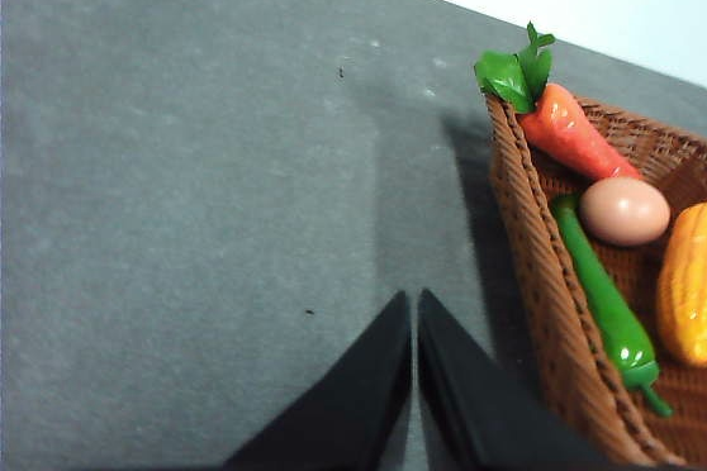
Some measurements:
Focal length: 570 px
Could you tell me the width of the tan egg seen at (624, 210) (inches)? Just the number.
2.3
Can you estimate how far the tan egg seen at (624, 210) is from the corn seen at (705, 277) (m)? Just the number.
0.066
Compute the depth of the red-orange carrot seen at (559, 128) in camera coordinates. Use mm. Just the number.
379
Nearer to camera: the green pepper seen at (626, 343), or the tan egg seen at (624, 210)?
green pepper
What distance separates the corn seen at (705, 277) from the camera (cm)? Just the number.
30.4
